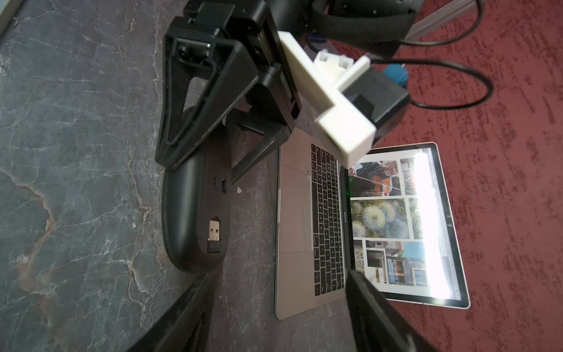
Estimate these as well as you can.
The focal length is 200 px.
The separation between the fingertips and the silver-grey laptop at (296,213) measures 26.6 cm.
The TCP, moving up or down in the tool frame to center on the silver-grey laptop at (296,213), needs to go 13.3 cm down.
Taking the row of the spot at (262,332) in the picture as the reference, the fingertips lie above it.
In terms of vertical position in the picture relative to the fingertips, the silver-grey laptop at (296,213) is further up.
